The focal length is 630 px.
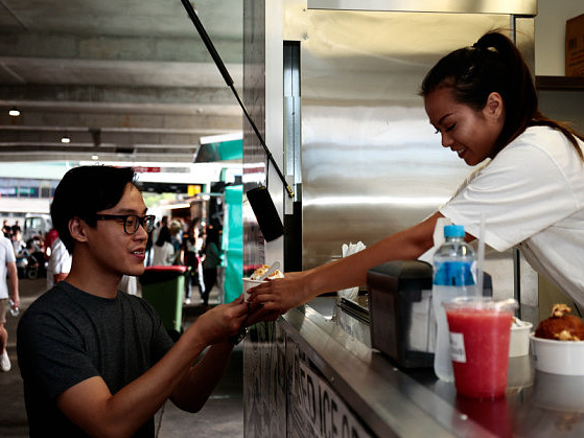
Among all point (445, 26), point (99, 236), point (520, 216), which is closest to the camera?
point (520, 216)

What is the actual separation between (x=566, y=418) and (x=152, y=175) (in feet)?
41.9

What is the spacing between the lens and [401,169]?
11.7 feet

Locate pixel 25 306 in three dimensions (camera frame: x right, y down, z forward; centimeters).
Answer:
(-556, 183, 1309)

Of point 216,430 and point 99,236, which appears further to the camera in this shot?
point 216,430

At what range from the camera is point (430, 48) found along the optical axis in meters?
3.58

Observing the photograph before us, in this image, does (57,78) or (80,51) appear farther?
(57,78)

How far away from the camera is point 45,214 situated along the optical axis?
31399 mm

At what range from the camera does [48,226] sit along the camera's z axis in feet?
97.3

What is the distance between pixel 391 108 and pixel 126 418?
2.53 meters

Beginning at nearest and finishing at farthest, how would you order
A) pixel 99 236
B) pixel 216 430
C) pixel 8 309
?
1. pixel 99 236
2. pixel 216 430
3. pixel 8 309

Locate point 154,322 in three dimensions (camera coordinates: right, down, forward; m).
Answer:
(-0.45, 0.34, 2.06)

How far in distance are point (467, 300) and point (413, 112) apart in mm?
2708

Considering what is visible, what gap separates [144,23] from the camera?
30.4ft

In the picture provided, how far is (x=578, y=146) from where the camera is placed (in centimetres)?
161

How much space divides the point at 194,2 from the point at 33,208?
36645mm

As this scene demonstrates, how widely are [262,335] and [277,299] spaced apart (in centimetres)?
110

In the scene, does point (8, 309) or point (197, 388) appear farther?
point (8, 309)

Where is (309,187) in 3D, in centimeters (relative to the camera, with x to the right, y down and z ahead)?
(10, -17, 345)

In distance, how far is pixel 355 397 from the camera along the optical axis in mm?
1102

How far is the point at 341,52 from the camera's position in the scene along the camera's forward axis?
3.50 metres

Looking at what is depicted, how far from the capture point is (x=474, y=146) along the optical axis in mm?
1824

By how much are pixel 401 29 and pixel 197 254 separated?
11.7m
